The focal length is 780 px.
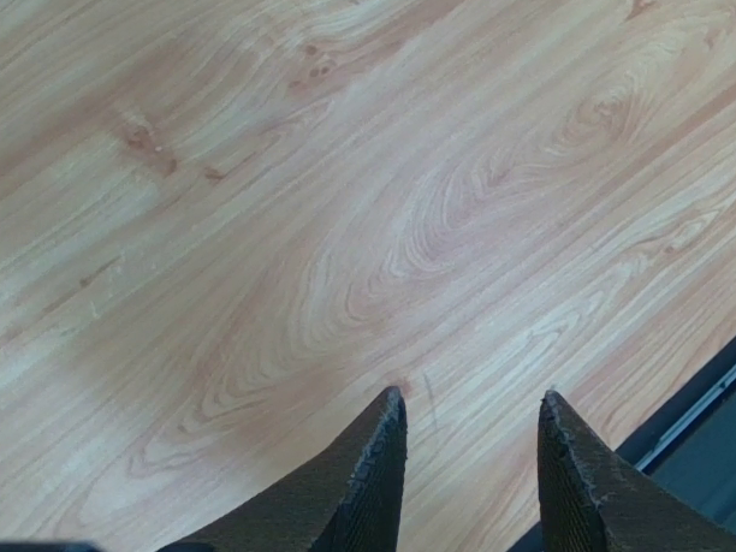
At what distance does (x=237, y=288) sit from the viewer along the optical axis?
0.393 metres

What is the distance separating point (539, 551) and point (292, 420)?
6.52 inches

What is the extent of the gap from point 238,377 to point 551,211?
7.53 inches

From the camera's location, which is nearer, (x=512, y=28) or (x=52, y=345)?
(x=52, y=345)

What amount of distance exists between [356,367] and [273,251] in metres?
0.072

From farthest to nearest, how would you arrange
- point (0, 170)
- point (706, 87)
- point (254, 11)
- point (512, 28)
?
point (706, 87) > point (512, 28) > point (254, 11) > point (0, 170)

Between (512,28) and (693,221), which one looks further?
(693,221)

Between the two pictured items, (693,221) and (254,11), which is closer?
(254,11)

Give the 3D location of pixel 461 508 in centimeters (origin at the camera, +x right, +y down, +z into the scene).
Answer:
(5.2, 12.9, 42.5)

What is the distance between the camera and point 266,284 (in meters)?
0.396

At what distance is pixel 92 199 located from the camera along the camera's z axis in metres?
0.377

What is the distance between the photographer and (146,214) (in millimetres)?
383

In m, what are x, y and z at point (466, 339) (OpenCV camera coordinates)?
(0.054, 0.035, 0.423)

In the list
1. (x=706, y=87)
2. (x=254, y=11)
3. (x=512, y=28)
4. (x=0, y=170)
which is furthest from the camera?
(x=706, y=87)

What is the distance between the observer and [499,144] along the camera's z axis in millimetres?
425

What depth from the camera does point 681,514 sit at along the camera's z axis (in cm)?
8.6

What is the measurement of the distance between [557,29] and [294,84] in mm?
151

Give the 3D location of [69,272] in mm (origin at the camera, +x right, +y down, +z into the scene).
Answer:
(-134, -1, 375)

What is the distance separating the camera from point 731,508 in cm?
46.5

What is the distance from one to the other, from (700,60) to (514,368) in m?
0.219

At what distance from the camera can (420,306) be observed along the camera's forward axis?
41.6 centimetres

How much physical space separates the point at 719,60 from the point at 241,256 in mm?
308

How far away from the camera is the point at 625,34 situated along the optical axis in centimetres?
44.2
